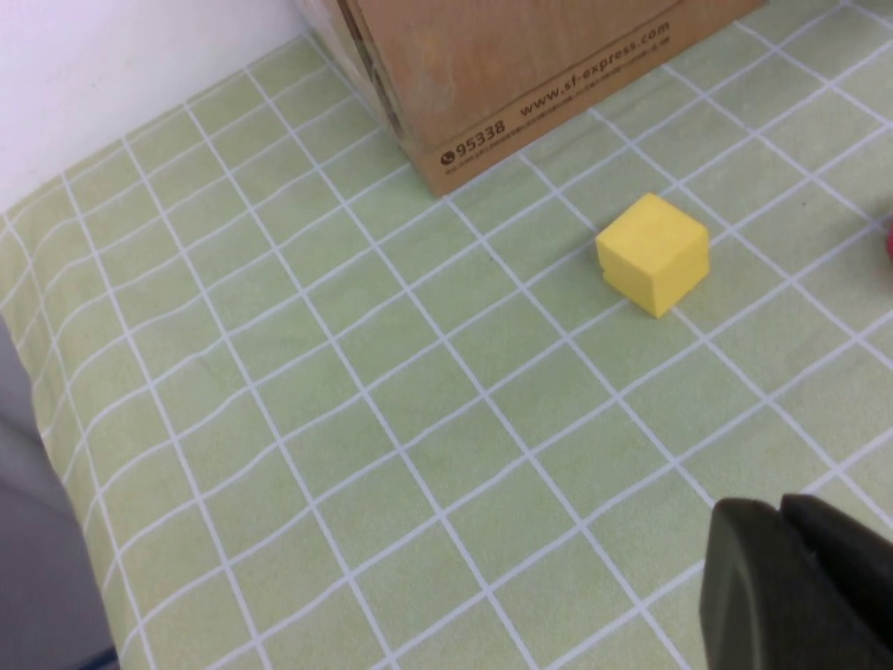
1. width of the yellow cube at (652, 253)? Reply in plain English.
Side to side, the width of the yellow cube at (652, 253) is about 4.8 cm.
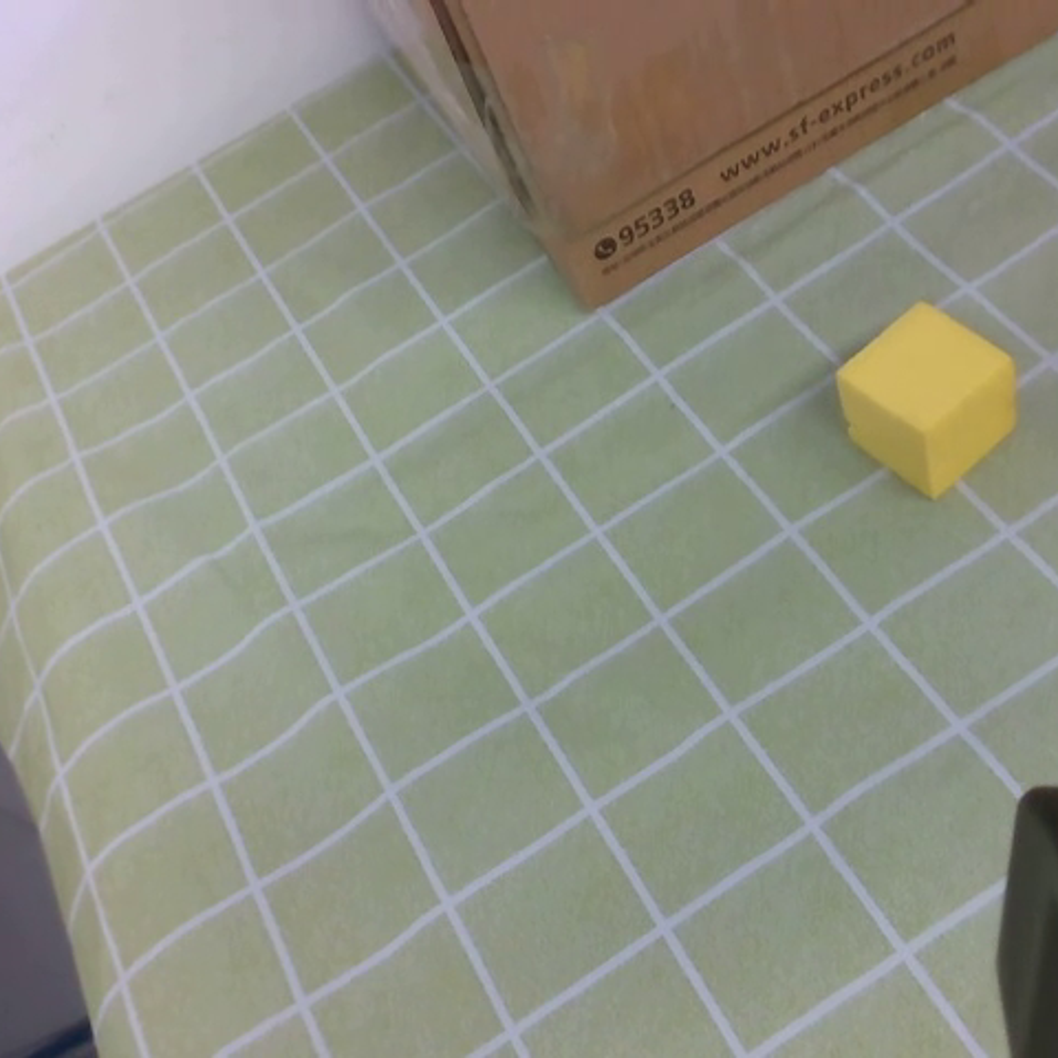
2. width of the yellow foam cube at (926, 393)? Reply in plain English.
Side to side, the width of the yellow foam cube at (926, 393) is about 4.8 cm.
